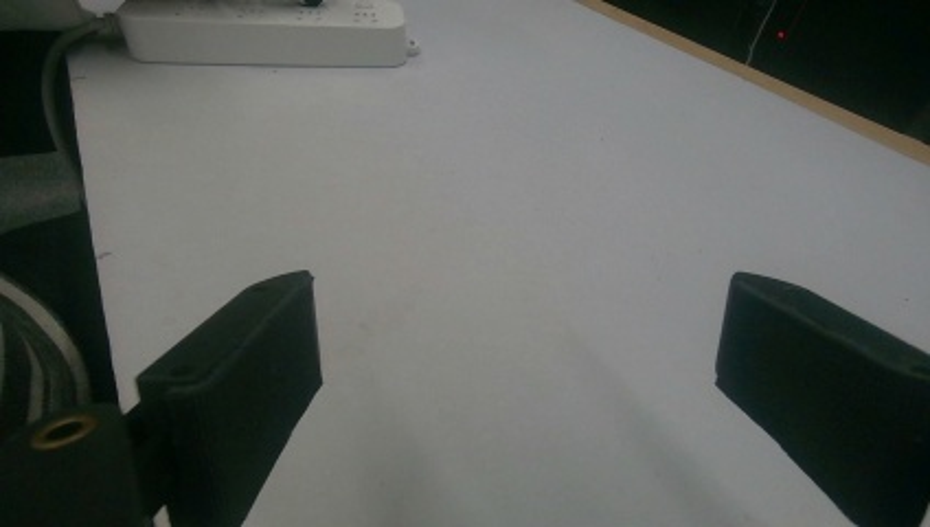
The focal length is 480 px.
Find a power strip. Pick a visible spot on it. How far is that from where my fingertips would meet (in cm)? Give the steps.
Where the fingertips would meet: at (501, 291), depth ≈ 11.2 cm
Power strip: at (189, 31), depth ≈ 34.1 cm
Ahead = object depth - fingertip depth = 34.1 - 11.2 = 22.9 cm
Right of the fingertips ≈ -20.7 cm
Down from the fingertips ≈ -17.3 cm
Straight-line distance = sqrt(ahead^2 + right^2 + down^2) = sqrt(22.9^2 + (-20.7)^2 + (-17.3)^2) = 35.4 cm
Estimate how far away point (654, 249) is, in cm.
25.3
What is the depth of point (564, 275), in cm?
23.1
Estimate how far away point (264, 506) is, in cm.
14.4
